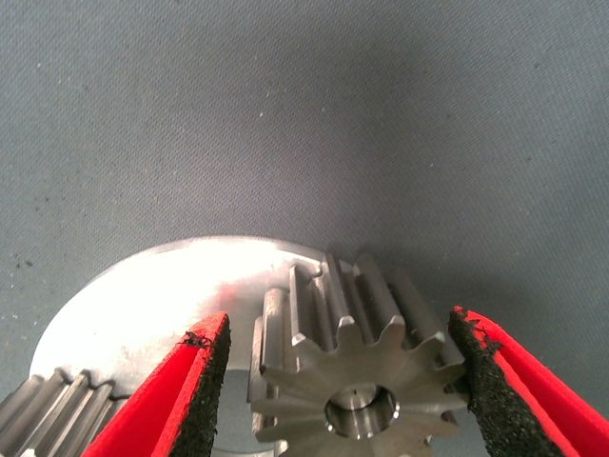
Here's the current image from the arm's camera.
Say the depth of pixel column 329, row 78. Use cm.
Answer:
9.0 cm
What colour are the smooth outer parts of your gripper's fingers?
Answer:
Bright red
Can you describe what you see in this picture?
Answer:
My gripper's fingers are around a metal gear above a grey surface, with a shiny, rounded metal piece and more metal teeth at the lower left.
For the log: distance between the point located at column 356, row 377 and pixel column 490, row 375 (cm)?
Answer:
2.6 cm
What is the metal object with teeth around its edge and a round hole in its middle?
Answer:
It is a gear.
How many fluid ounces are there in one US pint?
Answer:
16 fluid ounces
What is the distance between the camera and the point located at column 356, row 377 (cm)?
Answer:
7.5 cm
